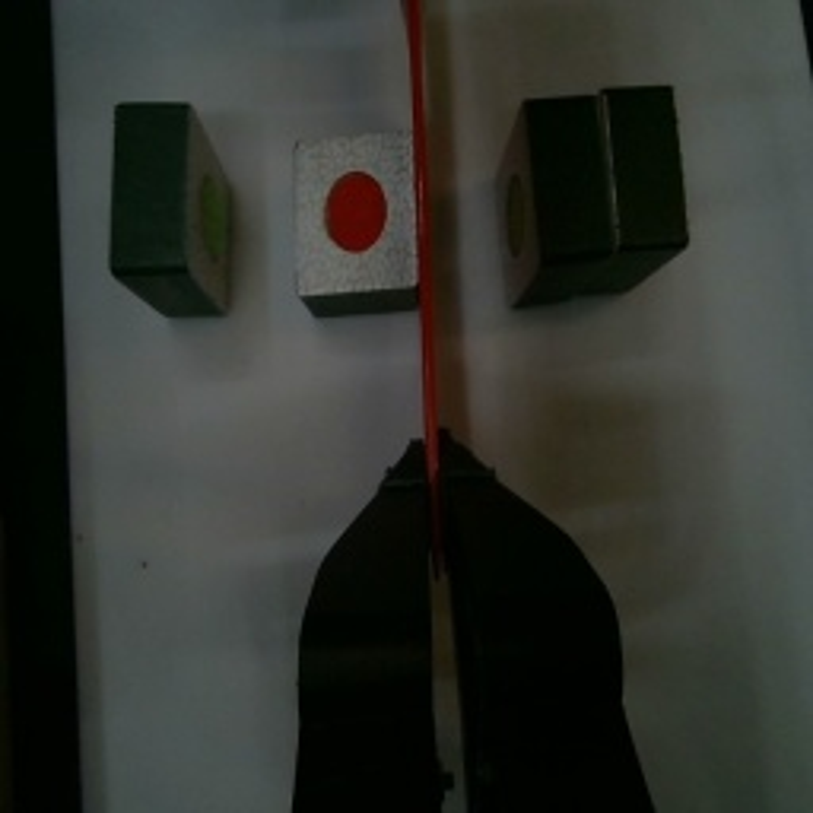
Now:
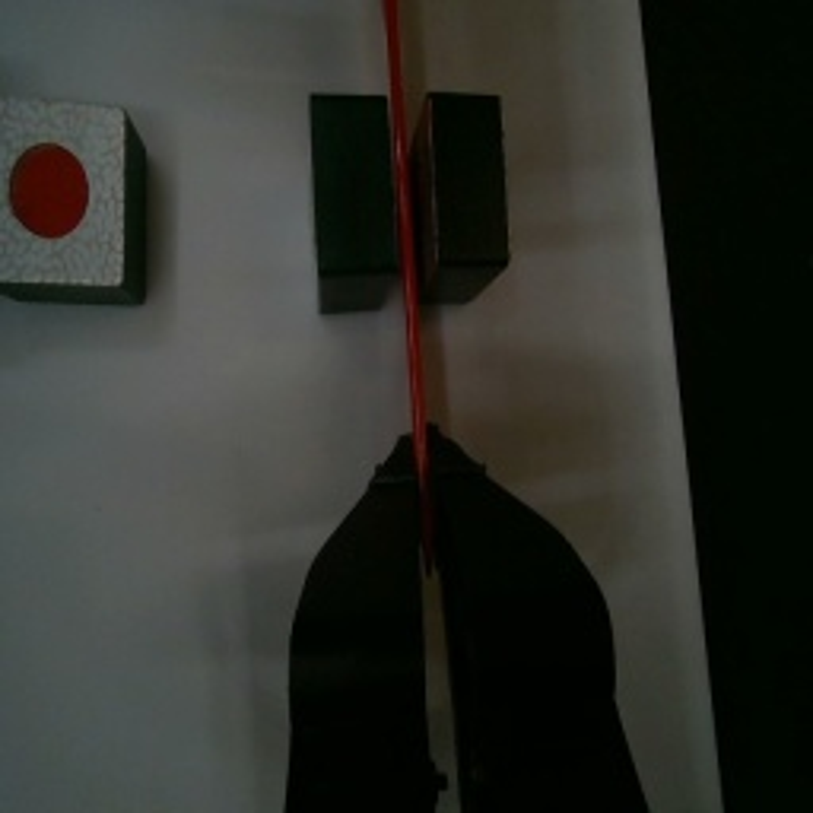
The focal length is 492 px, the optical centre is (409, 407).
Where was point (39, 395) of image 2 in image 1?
[275, 421]
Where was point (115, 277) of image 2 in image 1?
moved
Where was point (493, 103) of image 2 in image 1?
moved
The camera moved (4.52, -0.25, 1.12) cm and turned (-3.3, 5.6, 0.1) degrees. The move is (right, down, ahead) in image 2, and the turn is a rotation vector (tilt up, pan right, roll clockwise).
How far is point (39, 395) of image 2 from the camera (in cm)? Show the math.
In image 1: (275, 421)
Lens distortion: small
Without the rotation = (275, 421) rotated by (3.3, -5.6, -0.1) degrees = (222, 393)
Parallax in x = 222 - 39 = 183 px
Pixels from centre = 222 - 409 = -187 px
Depth = (focal length * move right - pixels from centre * move ahead) / parallax = (492 * 4.52 - (-187) * 1.12) / 183 = (2223.84 - (-209.44)) / 183 = 2433.28 / 183 = 13.3 cm
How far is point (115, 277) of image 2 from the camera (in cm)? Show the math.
In image 1: it moved, so can't triangulate
Depth by eye ≈ 11.6 cm
